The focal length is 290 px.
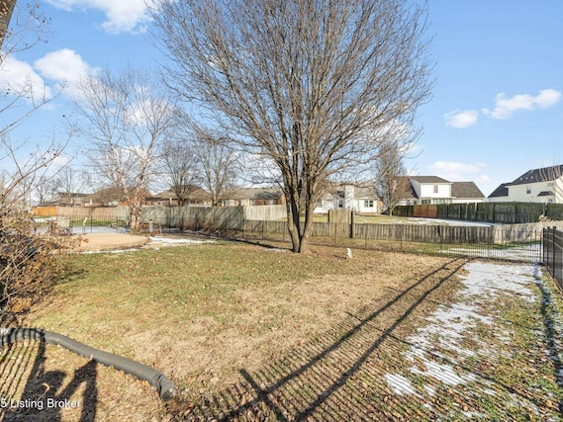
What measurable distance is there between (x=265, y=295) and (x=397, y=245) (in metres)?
11.0

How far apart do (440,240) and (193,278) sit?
1268cm

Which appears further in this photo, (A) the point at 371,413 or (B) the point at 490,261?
(B) the point at 490,261

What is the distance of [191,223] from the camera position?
82.6 feet

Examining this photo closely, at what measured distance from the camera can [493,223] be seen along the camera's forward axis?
28111mm

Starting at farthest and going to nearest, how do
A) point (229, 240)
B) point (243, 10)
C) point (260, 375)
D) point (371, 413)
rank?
point (229, 240) > point (243, 10) > point (260, 375) > point (371, 413)

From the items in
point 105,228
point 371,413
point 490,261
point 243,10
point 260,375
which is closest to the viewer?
point 371,413

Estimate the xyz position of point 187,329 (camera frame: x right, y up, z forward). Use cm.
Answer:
(-148, -188, 458)

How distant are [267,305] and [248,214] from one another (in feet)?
70.9

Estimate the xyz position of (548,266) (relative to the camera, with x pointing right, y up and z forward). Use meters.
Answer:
(9.41, -1.95, 9.97)

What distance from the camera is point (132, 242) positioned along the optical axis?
1418cm

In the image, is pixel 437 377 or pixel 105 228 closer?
pixel 437 377

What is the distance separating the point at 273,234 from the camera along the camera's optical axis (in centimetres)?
1929

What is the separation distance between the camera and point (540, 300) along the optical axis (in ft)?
22.0

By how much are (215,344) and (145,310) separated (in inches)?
73.2

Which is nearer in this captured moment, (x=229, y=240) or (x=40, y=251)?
(x=40, y=251)

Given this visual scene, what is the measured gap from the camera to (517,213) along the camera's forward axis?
1032 inches

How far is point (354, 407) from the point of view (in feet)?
9.42

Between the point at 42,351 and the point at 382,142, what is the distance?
32.8 ft

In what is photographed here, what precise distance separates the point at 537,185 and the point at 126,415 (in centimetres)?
5019

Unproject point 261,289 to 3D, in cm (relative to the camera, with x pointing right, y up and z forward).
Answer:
(-47, -189, 698)

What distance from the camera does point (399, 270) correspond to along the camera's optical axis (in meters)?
9.73

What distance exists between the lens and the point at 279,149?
1072 cm
